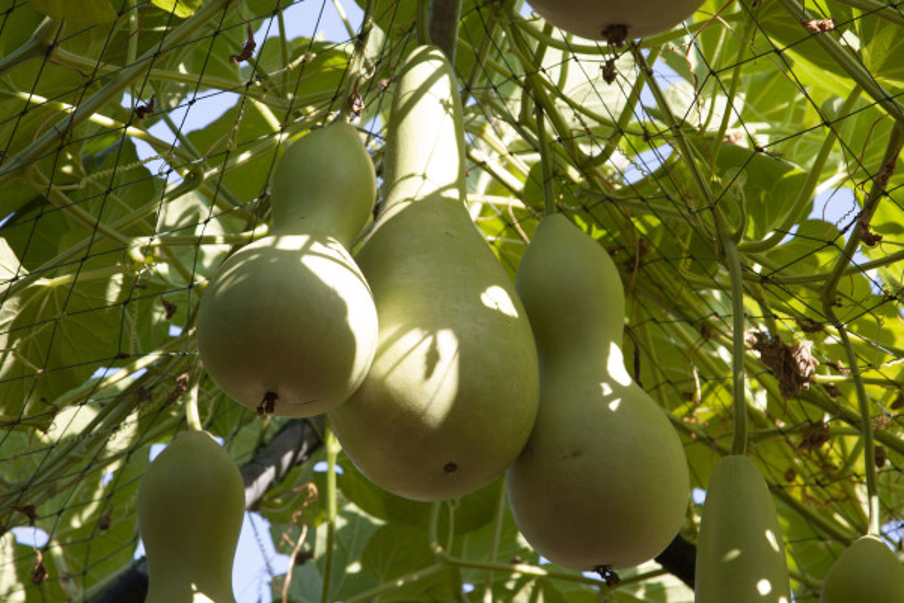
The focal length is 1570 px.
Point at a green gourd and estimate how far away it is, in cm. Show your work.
Location: (434, 314)
Opposite edges: (425, 47), (443, 495)
Span in pixels = sqrt((443 - 425)^2 + (495 - 47)^2) = 448 px
Real span ≈ 32.6 cm
Distance = focal length * real span / span in pixels = 1570 * 32.6 / 448 = 114.2 cm
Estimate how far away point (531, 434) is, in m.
1.18
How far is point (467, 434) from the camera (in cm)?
111.5
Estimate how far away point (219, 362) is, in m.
1.09
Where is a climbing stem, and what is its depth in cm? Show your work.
Location: (737, 345)
Opposite edges: (732, 238), (740, 453)
Span in pixels = sqrt((740 - 732)^2 + (453 - 238)^2) = 215 px
Real span ≈ 16.8 cm
Distance = focal length * real span / span in pixels = 1570 * 16.8 / 215 = 122.7 cm
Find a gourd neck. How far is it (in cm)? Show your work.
Location: (425, 134)
Opposite edges: (422, 199), (428, 45)
Span in pixels = sqrt((428 - 422)^2 + (199 - 45)^2) = 154 px
Real span ≈ 12.7 cm
Distance = focal length * real span / span in pixels = 1570 * 12.7 / 154 = 129.5 cm
